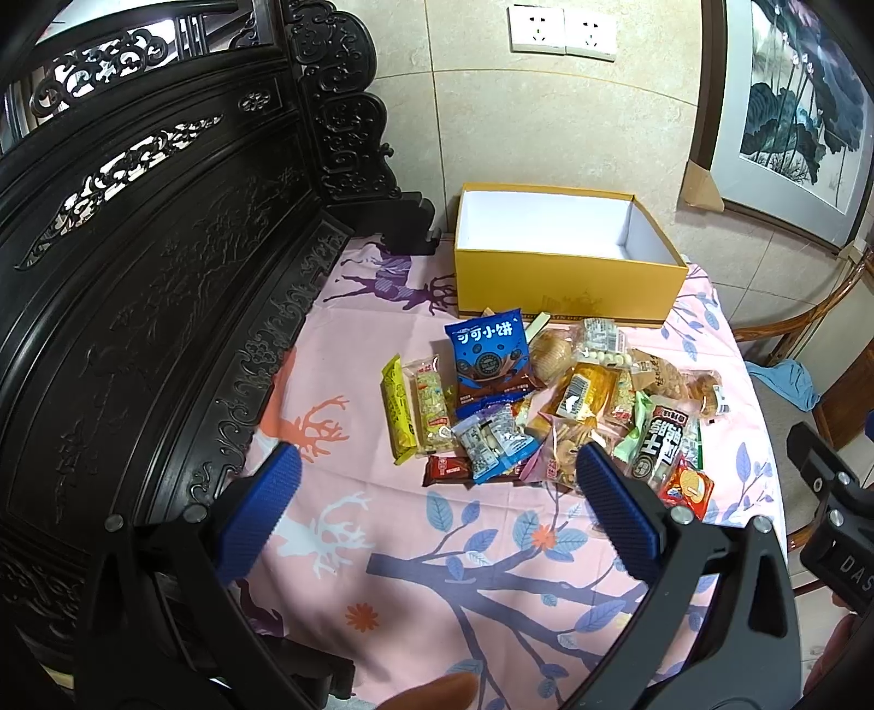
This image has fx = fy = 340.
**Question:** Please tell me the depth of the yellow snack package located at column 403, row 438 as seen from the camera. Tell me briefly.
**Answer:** Depth: 349 millimeters.

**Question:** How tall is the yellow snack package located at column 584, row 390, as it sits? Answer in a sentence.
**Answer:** It's 40 millimeters tall.

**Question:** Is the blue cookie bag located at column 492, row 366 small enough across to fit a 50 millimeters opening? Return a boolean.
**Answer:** false

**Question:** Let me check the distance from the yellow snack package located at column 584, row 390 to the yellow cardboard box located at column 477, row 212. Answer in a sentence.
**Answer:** They're about 385 millimeters apart.

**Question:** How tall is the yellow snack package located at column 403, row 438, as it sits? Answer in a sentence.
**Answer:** Its top is 22 millimeters up.

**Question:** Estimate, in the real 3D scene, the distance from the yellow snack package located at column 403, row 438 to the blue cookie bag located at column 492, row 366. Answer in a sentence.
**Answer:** I'd say 124 millimeters.

